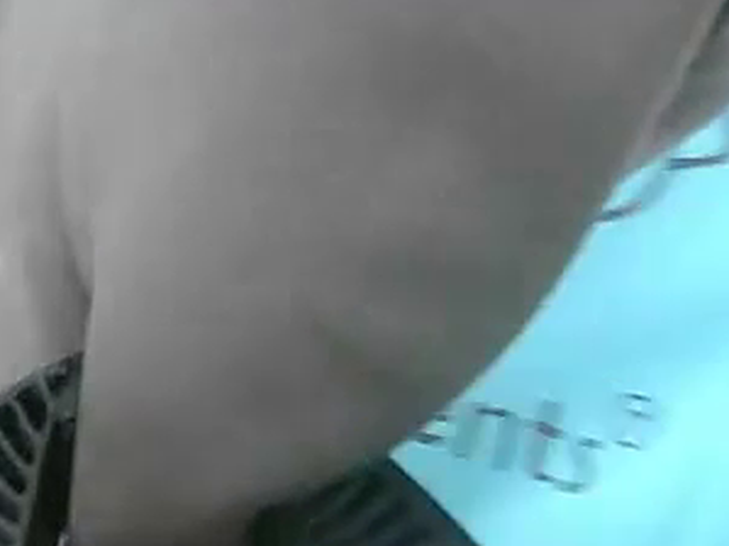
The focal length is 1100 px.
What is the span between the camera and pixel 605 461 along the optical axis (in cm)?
24.9

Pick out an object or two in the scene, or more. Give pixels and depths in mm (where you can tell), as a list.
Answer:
- teal shirt [698,522]: 255 mm
- olive shirt [286,110]

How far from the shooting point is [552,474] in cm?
24.5

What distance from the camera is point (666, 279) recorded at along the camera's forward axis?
0.253 metres

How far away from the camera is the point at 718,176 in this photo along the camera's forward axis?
0.255 meters

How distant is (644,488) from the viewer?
0.824 feet

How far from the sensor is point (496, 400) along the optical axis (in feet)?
0.799

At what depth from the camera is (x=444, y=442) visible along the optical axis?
0.788 feet

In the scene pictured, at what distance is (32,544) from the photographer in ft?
0.334

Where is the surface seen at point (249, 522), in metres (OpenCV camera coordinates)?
(-0.012, 0.025, 0.111)
